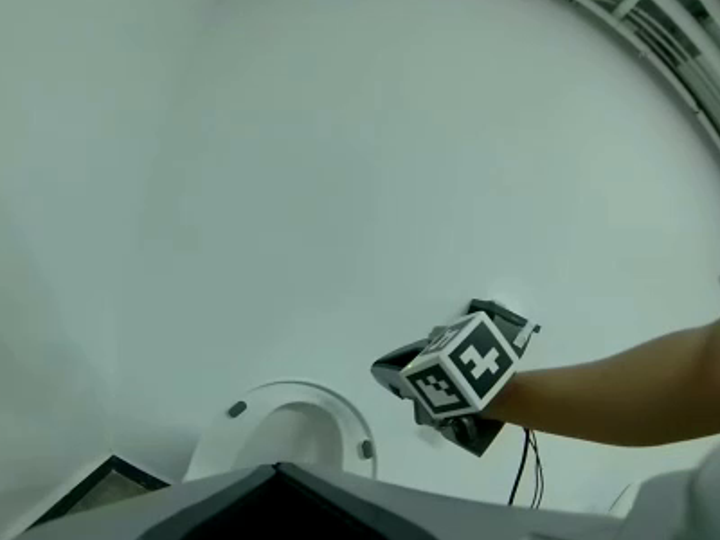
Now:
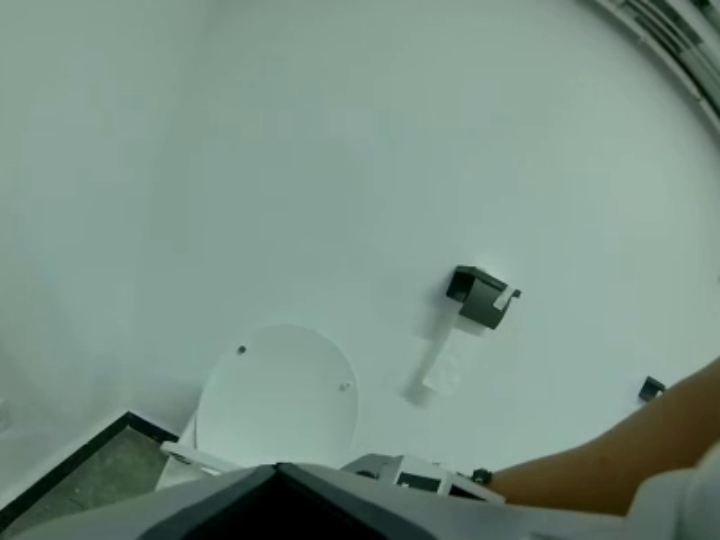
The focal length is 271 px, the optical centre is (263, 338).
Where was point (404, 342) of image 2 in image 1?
hidden
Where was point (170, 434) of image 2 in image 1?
[160, 481]
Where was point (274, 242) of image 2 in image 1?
[273, 275]
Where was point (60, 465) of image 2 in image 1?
[40, 518]
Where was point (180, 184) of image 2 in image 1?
[168, 210]
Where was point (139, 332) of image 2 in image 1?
[123, 371]
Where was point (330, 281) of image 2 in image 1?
[335, 319]
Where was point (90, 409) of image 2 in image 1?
[72, 456]
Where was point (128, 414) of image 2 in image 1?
[113, 458]
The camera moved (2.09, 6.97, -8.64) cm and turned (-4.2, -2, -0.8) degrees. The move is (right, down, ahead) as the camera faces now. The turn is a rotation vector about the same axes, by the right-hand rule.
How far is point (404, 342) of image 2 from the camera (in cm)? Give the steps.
Match in image 1: hidden, so can't triangulate
Depth by eye ≈ 77.6 cm
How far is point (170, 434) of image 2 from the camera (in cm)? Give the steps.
Match in image 1: (160, 481)
Lens distortion: too large to triangulate
Depth by eye ≈ 111.9 cm
